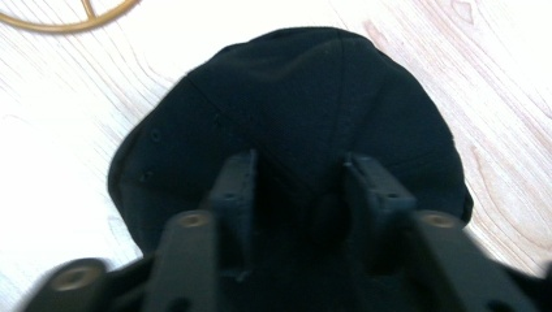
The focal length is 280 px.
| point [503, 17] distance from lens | 19.7 centimeters |
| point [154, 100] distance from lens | 19.3 centimeters |
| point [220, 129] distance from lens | 11.4 centimeters |
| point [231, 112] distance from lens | 11.2 centimeters |
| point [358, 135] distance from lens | 11.1 centimeters |
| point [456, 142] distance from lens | 20.1 centimeters |
